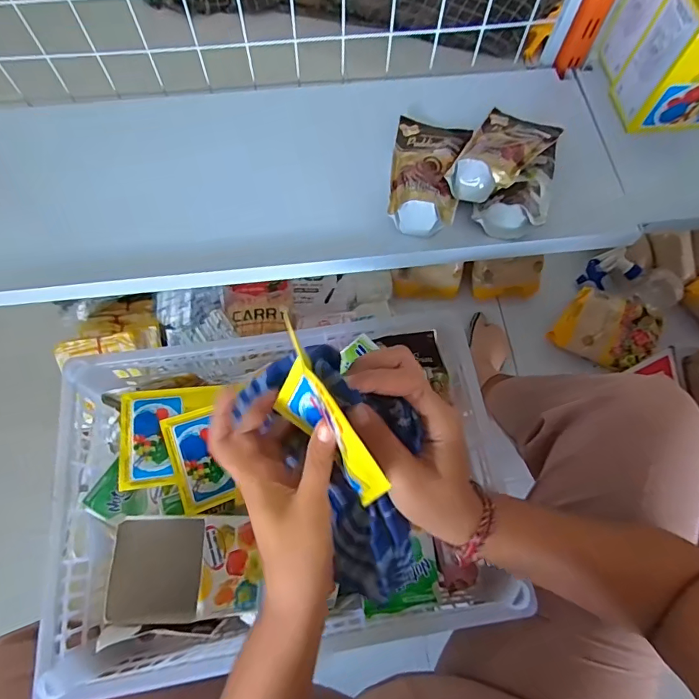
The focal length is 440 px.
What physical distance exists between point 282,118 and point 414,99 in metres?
0.197

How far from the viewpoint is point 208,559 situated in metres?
0.382

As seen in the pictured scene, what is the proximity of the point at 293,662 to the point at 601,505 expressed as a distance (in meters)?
0.319

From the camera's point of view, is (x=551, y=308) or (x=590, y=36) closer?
(x=590, y=36)

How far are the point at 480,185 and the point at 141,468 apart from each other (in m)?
0.462

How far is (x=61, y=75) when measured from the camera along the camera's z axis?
22.52 inches

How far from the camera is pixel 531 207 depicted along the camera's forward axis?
1.586 feet

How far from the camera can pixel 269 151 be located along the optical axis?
68.6 centimetres

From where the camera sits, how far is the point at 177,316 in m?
0.848

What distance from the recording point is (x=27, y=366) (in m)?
1.243

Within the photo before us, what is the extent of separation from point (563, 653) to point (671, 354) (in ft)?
1.702

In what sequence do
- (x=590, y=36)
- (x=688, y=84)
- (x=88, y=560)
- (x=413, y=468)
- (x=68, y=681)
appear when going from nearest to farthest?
(x=413, y=468) < (x=68, y=681) < (x=88, y=560) < (x=688, y=84) < (x=590, y=36)

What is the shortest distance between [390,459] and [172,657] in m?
0.331

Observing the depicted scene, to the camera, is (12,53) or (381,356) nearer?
(381,356)

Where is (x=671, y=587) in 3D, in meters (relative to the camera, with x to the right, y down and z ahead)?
(0.230, 0.170, 0.317)

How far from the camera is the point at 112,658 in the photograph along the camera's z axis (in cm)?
44.1

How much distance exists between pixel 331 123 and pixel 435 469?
1.881 feet

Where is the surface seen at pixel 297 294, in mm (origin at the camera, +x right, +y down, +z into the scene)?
(-103, -109, 881)

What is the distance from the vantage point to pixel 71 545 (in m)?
0.431

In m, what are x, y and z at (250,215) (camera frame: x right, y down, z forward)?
(-0.162, -0.218, 0.726)

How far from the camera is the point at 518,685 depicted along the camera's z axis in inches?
17.08

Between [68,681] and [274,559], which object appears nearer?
[274,559]

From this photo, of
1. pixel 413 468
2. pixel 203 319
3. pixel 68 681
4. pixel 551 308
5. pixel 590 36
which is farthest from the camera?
pixel 551 308
